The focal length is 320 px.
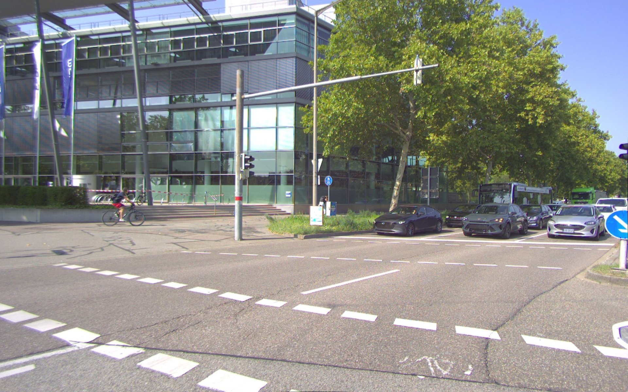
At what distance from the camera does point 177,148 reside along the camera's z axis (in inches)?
1157

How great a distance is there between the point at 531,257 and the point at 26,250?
13.7 metres

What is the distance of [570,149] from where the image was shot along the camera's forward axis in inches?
1426

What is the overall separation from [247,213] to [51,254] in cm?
1597

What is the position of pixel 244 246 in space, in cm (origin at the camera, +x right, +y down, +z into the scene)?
(-242, 154, 1080)

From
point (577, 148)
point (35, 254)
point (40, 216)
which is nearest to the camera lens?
point (35, 254)

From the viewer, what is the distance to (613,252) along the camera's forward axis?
31.5 ft

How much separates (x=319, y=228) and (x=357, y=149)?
10058 mm

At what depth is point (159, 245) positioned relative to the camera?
1028 centimetres

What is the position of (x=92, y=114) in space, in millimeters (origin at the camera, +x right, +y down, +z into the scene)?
(-21775, -7832, 31270)

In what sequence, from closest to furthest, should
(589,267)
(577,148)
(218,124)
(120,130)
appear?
1. (589,267)
2. (218,124)
3. (120,130)
4. (577,148)

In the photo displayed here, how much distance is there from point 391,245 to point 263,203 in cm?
1761

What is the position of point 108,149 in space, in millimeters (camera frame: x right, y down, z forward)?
(-20057, -4490, 31012)

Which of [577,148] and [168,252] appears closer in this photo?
[168,252]

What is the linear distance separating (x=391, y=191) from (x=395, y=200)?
642mm

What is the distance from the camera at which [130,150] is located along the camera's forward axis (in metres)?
30.5

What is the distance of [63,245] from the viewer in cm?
967

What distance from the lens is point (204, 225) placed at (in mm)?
15646

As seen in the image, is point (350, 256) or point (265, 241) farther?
point (265, 241)

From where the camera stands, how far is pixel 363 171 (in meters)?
48.9

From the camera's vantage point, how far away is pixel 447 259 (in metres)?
8.32

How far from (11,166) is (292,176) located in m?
30.2

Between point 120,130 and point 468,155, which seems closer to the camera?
point 120,130
